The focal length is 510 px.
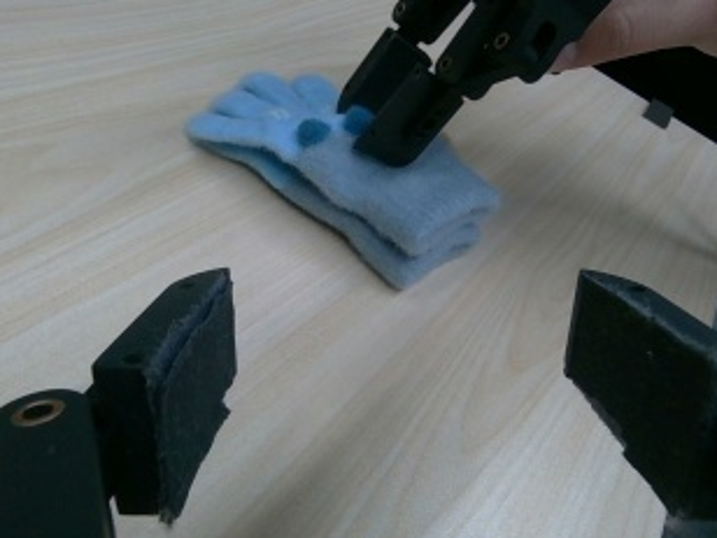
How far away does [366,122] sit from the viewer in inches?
8.24

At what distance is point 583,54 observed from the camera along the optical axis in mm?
183

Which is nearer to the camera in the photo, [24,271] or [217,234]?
[24,271]

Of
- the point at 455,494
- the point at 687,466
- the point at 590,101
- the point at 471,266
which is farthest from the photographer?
the point at 590,101

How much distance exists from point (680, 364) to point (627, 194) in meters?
0.281

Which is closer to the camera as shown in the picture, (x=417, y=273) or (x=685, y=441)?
(x=685, y=441)

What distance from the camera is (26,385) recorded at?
0.138 metres

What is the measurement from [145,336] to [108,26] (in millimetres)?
250

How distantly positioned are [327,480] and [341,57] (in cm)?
25.6

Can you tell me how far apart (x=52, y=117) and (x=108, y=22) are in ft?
0.286

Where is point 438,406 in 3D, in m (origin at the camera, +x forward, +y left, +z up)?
(0.174, -0.028, -0.047)

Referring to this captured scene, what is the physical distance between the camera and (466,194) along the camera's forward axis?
0.203 meters

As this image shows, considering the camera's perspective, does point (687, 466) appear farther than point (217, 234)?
No

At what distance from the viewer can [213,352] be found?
88mm

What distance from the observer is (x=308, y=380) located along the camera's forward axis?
0.165 meters

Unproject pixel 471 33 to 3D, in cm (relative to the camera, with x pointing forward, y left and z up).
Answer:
(16.3, -3.6, 7.6)

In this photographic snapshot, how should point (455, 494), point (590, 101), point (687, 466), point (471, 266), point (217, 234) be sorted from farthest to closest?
1. point (590, 101)
2. point (471, 266)
3. point (217, 234)
4. point (455, 494)
5. point (687, 466)

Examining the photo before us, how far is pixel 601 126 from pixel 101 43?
1.079ft

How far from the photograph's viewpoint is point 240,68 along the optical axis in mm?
273

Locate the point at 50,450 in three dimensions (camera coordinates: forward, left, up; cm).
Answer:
(5.8, 3.6, -2.1)

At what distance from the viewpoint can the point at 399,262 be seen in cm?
19.5

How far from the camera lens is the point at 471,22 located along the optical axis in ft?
0.536

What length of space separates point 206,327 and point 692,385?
7.3 cm
